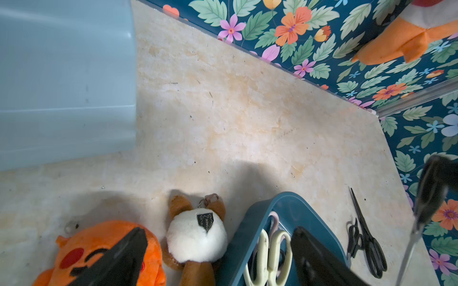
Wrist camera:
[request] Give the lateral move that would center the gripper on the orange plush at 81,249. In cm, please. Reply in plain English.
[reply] For the orange plush at 81,249: 11.0 centimeters to the left.
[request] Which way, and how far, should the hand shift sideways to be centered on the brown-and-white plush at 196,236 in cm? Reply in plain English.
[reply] About 2.7 centimeters to the left, I think.
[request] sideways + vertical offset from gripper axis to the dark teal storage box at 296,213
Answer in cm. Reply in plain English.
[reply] Aligning the claw with the dark teal storage box at 296,213 in the tool frame takes 11.4 centimeters to the right and 11.0 centimeters down.
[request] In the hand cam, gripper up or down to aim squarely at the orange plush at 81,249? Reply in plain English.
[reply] Down, in the image.
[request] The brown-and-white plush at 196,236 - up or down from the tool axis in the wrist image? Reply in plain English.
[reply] Down, in its own frame.
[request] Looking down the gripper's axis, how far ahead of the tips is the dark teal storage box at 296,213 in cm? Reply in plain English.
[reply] Around 10.9 centimeters forward.
